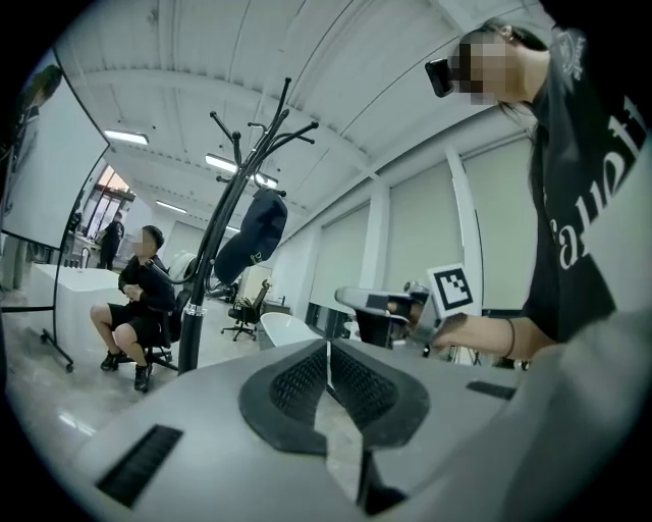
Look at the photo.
What's the z-distance of the dark bag at <253, 238> from the camera? A rough figure will do.
0.3 metres
What's the z-distance of pixel <453, 201> from the camera?
[a] 2.1 metres [b] 0.3 metres [c] 0.6 metres [d] 1.1 metres
[d] 1.1 metres
What's the z-distance of pixel <419, 227> from the camera?
[a] 2.9 metres [b] 1.4 metres
[b] 1.4 metres
What's the z-distance of pixel <440, 165> from the camera?
[a] 0.8 metres [b] 0.5 metres [c] 2.1 metres [d] 1.3 metres
[d] 1.3 metres
